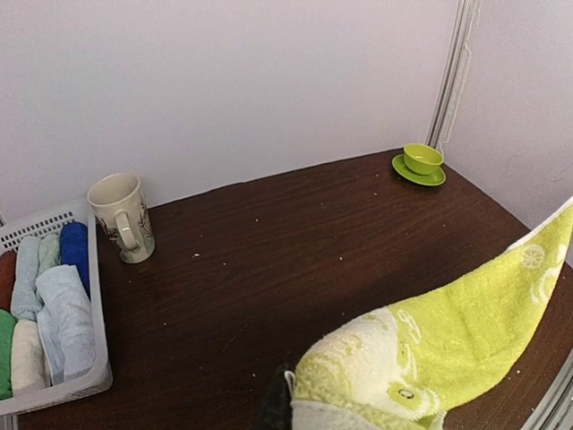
The camera sees pixel 61,51 at a depth of thirty-three centimetres.
Along the camera's viewing axis, pixel 251,233 is fifty-five centimetres out.
Of pixel 355,173 and the white slatted basket located at 97,305, the one sitting further away is pixel 355,173.
